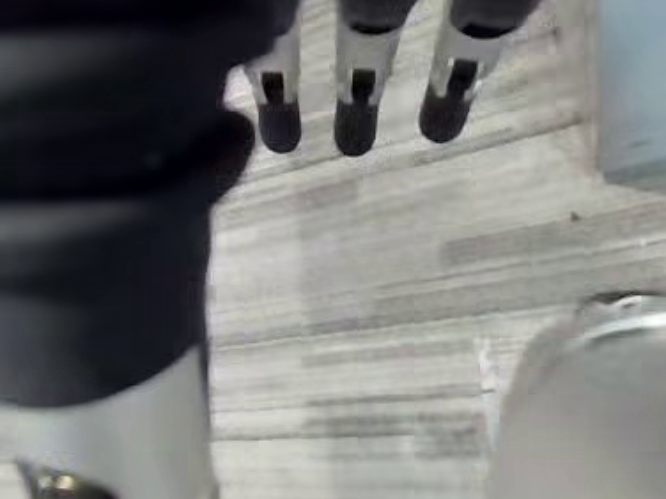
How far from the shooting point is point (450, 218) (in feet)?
2.047

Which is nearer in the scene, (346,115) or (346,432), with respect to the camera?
(346,115)

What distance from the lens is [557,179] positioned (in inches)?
22.56

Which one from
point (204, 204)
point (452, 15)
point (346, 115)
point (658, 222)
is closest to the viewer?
point (204, 204)

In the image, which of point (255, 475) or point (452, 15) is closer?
point (452, 15)

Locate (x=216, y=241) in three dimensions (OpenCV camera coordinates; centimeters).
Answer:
(-16.7, -1.3, 77.7)

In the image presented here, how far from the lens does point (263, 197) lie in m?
0.751

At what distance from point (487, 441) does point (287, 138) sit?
49.5 cm

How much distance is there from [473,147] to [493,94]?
0.067m

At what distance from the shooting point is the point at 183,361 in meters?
0.065

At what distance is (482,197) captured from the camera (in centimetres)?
60.9

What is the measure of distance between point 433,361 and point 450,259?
0.386 ft

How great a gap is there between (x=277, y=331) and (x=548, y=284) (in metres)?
0.340

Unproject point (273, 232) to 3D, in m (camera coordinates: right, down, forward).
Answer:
(-0.081, -0.024, 0.735)

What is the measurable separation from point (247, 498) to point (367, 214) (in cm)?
38.6

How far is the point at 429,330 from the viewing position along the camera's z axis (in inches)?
24.35

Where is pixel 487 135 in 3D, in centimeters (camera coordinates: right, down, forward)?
(18.0, -13.4, 61.5)

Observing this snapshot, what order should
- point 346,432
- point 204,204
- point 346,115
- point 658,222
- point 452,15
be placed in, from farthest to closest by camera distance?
point 346,432
point 658,222
point 346,115
point 452,15
point 204,204

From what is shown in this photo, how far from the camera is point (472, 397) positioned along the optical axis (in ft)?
1.926

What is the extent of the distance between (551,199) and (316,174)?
300 millimetres

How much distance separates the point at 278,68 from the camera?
140 millimetres

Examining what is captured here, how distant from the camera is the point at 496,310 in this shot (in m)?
0.586
